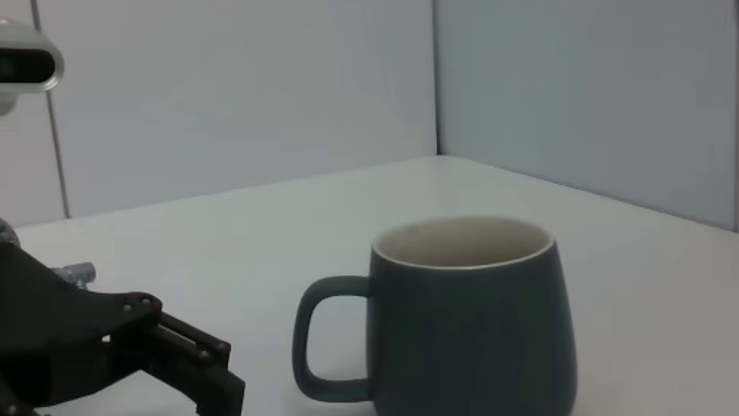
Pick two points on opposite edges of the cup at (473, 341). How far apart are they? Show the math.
True size: about 12.5 cm
Endpoints: (292, 356), (572, 333)
Size in pixels = sqrt((572 - 292)^2 + (356 - 333)^2) = 281 px
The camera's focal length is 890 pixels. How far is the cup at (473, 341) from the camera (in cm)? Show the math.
Distance = focal length * true size / size in pixels = 890 * 12.5 / 281 = 39.6 cm
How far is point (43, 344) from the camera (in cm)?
32.7
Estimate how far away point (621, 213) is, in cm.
71.1
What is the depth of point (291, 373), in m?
0.46
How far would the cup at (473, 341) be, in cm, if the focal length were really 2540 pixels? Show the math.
Distance = focal length * true size / size in pixels = 2540 * 12.5 / 281 = 113.0 cm
